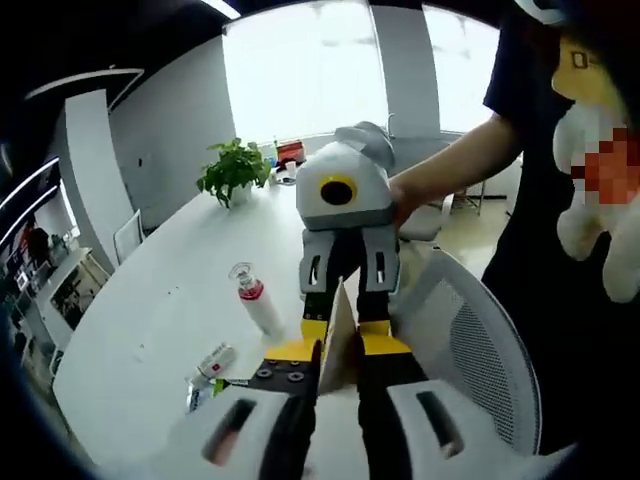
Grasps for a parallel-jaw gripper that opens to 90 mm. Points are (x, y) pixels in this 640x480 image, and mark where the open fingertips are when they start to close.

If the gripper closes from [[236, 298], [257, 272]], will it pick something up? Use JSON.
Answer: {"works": true}

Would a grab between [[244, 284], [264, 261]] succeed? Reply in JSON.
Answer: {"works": false, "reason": "finger_hits_object"}

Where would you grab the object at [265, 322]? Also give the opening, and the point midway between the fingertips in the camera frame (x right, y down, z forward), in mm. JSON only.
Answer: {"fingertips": [[233, 296], [261, 274]], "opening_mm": 61, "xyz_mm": [-124, 75, 321]}

